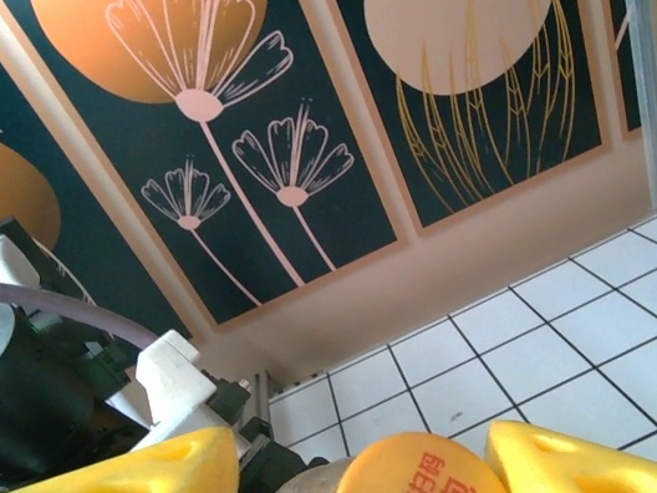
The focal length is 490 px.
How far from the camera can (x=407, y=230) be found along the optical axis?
0.75 meters

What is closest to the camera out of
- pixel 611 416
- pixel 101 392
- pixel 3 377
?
pixel 3 377

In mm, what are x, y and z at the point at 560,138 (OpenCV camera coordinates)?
(351, -162, 732)

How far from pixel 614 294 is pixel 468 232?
225 mm

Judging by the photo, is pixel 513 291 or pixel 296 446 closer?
pixel 296 446

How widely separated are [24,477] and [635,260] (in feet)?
2.33

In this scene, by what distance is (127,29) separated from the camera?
59.8 cm

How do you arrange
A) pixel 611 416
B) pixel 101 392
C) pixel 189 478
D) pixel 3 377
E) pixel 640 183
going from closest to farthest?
pixel 189 478, pixel 3 377, pixel 101 392, pixel 611 416, pixel 640 183

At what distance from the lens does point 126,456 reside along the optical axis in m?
0.08

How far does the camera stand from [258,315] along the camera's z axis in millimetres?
765

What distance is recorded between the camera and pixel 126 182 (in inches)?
26.16

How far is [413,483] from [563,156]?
30.47 inches

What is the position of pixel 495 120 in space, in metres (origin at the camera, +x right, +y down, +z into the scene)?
(0.243, -0.183, 0.709)

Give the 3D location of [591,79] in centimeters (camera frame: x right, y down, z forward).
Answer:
(38.3, -24.3, 70.5)

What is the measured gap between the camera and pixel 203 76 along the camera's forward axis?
2.067ft

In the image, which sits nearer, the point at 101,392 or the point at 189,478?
the point at 189,478

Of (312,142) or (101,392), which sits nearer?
(101,392)

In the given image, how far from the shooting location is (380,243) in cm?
75.2

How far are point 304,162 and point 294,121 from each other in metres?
0.06

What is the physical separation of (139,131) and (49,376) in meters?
0.50

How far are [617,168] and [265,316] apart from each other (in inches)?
23.76

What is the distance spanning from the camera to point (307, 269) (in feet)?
2.46

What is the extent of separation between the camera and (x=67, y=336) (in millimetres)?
279
